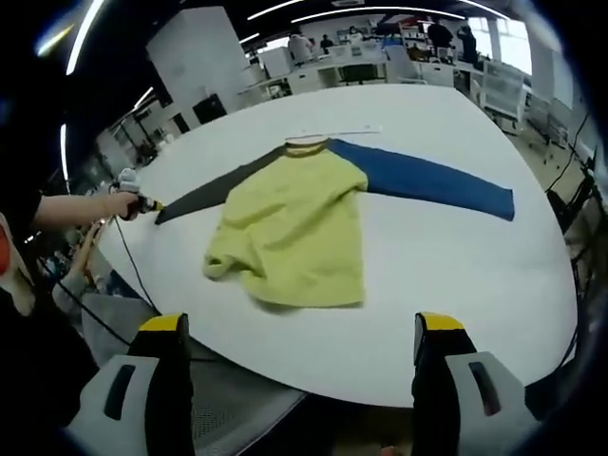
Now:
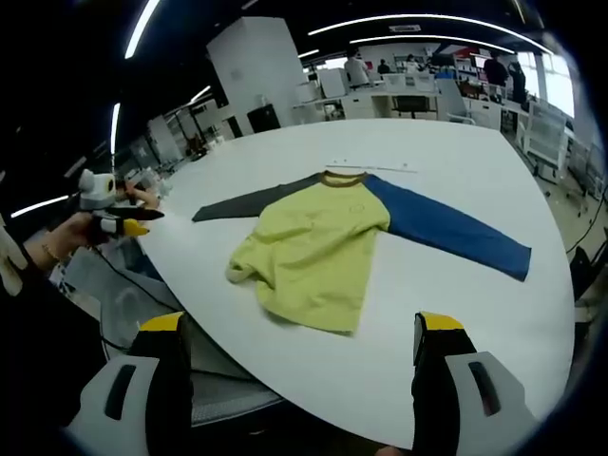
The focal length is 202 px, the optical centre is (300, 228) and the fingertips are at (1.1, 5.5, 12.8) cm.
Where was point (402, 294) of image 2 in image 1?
[399, 251]
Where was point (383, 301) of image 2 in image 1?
[382, 263]
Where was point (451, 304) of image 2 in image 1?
[449, 253]
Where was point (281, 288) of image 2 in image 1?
[271, 272]
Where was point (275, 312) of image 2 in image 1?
[269, 300]
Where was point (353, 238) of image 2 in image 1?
[333, 204]
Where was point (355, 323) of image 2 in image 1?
[360, 292]
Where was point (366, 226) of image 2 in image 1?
[344, 190]
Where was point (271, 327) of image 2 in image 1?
[267, 317]
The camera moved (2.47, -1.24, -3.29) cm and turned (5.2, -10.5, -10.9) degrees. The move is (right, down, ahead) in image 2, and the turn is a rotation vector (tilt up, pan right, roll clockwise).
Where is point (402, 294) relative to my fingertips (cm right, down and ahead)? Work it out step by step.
In image 1: (399, 251)
Lens distortion: too large to triangulate
Depth ≈ 25.5 cm
Right of the camera ≈ 14.7 cm
Down from the camera ≈ 9.6 cm
From the fingertips = (right, down, depth) − fingertips = (14.7, 9.6, 25.5) − (1.1, 5.5, 12.8) = (13.6, 4.1, 12.7) cm
Between the fingers? no
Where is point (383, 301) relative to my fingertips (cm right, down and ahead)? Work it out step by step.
In image 1: (382, 263)
Lens distortion: too large to triangulate
Depth ≈ 25.8 cm
Right of the camera ≈ 11.8 cm
Down from the camera ≈ 10.5 cm
From the fingertips = (right, down, depth) − fingertips = (11.8, 10.5, 25.8) − (1.1, 5.5, 12.8) = (10.7, 5.0, 13.0) cm
Between the fingers? no
